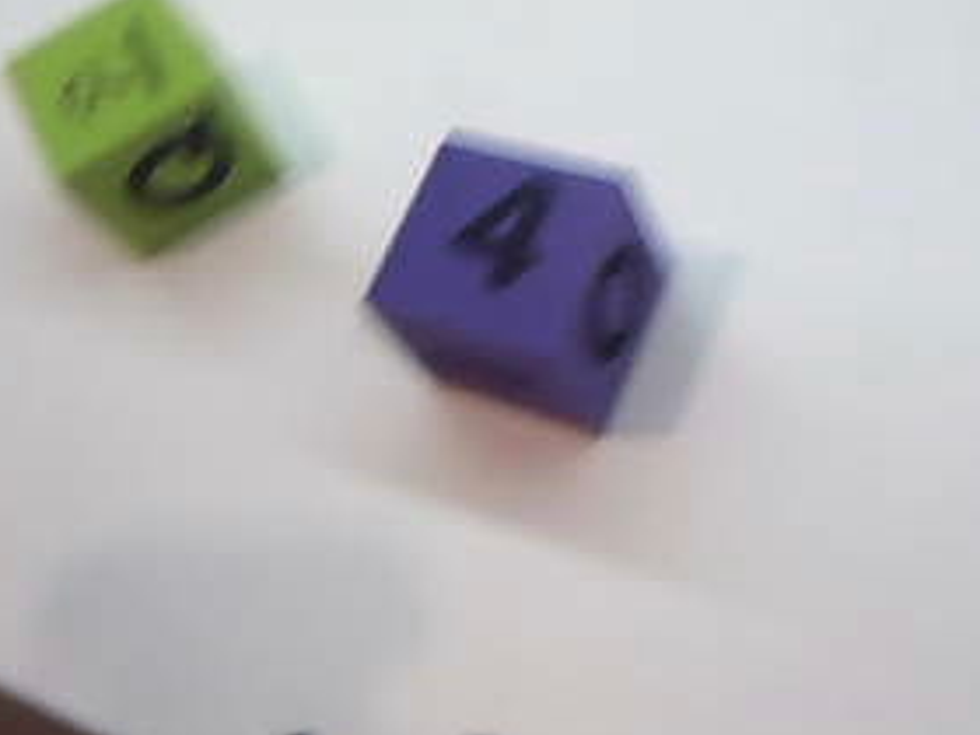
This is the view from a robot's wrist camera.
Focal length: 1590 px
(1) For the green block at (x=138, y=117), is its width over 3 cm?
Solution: yep
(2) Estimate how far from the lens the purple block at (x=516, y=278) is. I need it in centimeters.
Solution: The camera is separated from the purple block at (x=516, y=278) by 36.1 cm.
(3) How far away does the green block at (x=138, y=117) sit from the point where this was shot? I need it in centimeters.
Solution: The z-distance from the camera to the green block at (x=138, y=117) is 42.0 cm.
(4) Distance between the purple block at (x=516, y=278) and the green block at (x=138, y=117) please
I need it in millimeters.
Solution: From the purple block at (x=516, y=278) to the green block at (x=138, y=117) it is 123 mm.
